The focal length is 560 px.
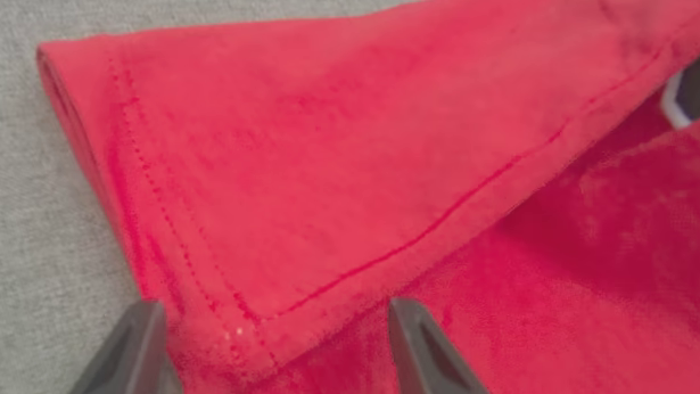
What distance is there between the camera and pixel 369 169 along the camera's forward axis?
12.8cm

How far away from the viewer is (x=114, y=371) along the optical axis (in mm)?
82

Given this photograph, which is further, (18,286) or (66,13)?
(66,13)

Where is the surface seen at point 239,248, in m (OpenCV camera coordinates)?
(-0.022, 0.010, 0.111)

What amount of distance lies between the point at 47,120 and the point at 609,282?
14.4cm

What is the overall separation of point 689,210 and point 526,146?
4.2cm

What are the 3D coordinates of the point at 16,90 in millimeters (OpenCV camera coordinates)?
(-82, -27, 132)

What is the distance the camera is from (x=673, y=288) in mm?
140

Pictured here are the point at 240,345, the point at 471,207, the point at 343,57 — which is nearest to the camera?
the point at 240,345

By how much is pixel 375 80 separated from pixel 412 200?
0.04 meters

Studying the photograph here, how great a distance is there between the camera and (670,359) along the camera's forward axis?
0.14 m

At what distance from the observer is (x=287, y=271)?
10.8 centimetres

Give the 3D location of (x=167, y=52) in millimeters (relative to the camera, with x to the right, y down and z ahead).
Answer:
(-45, -35, 139)

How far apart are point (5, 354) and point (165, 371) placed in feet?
0.10

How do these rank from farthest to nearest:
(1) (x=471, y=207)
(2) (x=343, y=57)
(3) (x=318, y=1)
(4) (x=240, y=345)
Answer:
1. (3) (x=318, y=1)
2. (2) (x=343, y=57)
3. (1) (x=471, y=207)
4. (4) (x=240, y=345)

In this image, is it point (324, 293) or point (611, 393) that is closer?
point (324, 293)

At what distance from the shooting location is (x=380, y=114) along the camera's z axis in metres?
0.14

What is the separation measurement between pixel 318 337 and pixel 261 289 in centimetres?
1.4

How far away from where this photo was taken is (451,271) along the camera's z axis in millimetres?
136

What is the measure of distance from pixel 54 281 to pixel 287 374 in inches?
2.07

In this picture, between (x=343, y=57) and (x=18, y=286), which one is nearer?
(x=18, y=286)

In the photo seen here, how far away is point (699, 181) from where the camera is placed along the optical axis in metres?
0.13

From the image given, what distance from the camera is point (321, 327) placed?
0.335ft
